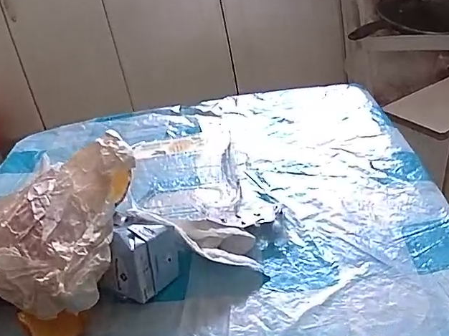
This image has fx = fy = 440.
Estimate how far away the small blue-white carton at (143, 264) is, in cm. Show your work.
Physical span ≈ 5.6 cm
Edge pixels: (138, 303), (150, 225)
Span in the image = √((150 - 138)² + (303 - 225)²) = 79 px
Depth = focal length · physical span / span in the image = 440 · 5.6 / 79 = 31.2 cm
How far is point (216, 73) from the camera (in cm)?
137.6
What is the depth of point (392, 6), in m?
1.01
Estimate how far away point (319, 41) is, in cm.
123.5
